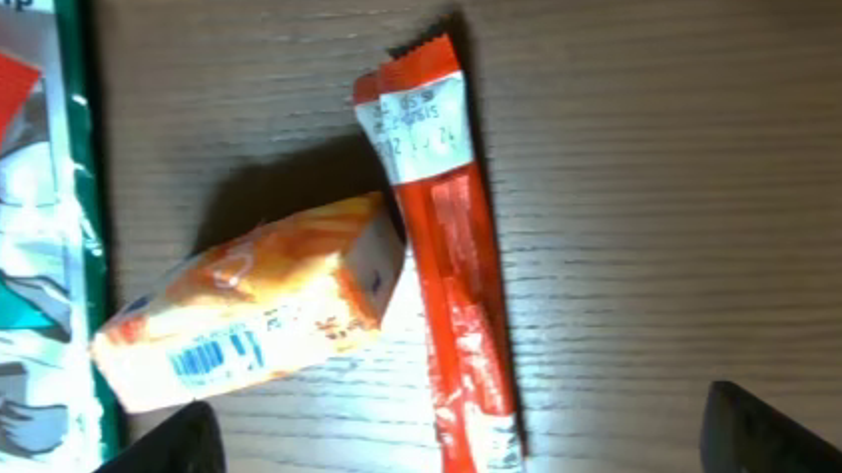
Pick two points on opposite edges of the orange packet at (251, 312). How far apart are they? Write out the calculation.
True size ≈ 3.8 cm
Endpoints: (226, 243), (275, 378)
Size in pixels = √((275 − 226)² + (378 − 243)²) = 144 px
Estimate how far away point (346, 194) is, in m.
0.20
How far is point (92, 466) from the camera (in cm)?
22.1
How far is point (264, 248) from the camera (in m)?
0.16
